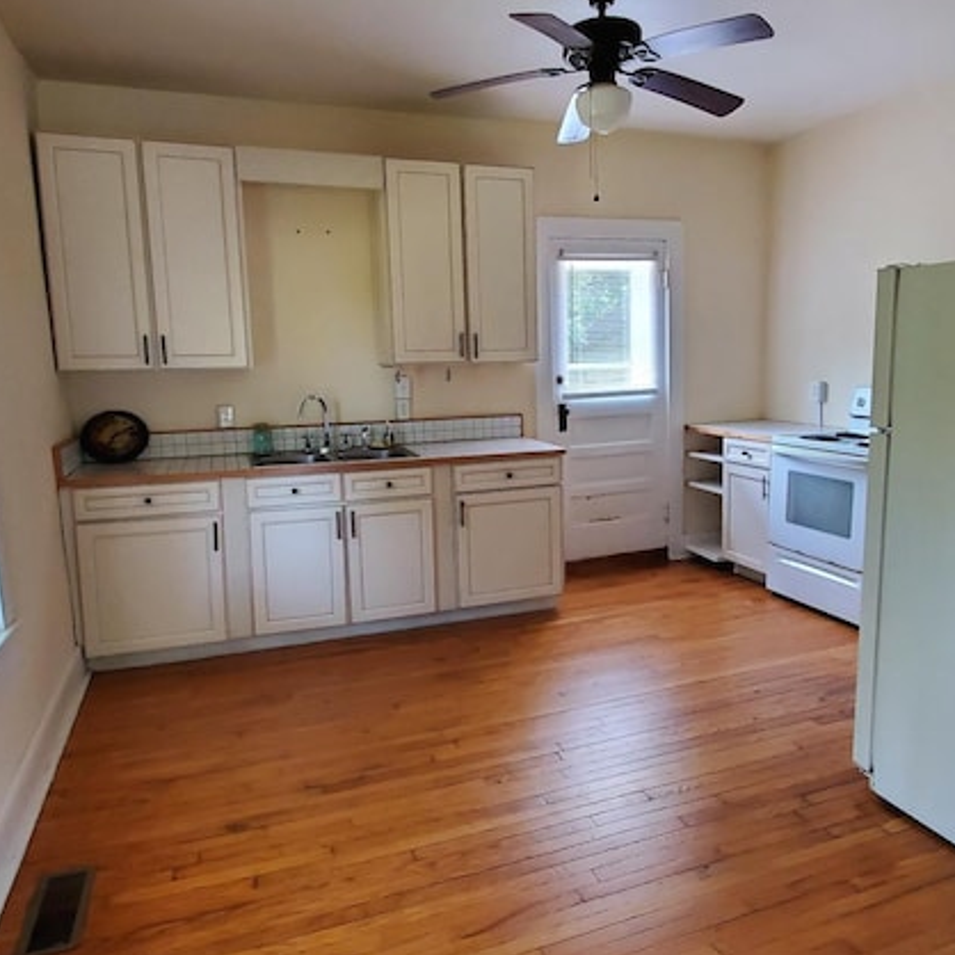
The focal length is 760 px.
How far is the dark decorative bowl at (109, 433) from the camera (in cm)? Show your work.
Endpoints: (77, 437), (150, 437)
Physical size ≈ 36.4 cm
Apparent size = 150 - 77 = 73 px
Distance = focal length * physical size / apparent size = 760 * 36.4 / 73 = 379.0 cm
